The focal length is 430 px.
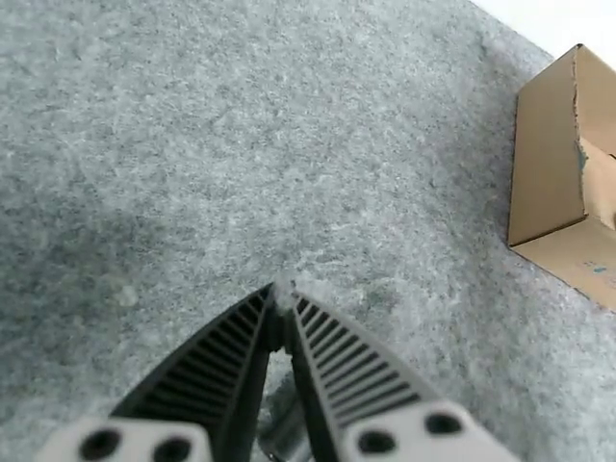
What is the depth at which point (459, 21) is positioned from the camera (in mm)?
343

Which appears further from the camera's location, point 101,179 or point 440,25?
point 440,25

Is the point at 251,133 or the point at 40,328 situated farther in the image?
the point at 251,133

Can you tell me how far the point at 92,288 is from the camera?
155mm

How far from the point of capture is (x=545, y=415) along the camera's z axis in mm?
224

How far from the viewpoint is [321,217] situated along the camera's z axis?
211 millimetres

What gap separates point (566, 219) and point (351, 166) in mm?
118

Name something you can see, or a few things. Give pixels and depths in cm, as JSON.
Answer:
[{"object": "table", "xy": [192, 115], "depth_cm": 20.2}]

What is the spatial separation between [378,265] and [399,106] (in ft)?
0.368

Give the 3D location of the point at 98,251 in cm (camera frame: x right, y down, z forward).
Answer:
(-7.7, 0.7, 16.1)

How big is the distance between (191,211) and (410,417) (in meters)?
0.134

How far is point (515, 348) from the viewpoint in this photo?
0.762 feet

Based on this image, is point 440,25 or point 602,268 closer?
point 602,268

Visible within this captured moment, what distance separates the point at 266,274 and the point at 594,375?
0.676 ft

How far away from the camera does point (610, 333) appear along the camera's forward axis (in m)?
0.274

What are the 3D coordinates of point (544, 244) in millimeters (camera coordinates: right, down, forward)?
(135, 7, 249)

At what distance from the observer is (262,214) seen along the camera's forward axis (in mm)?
197

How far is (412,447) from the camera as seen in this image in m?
0.068
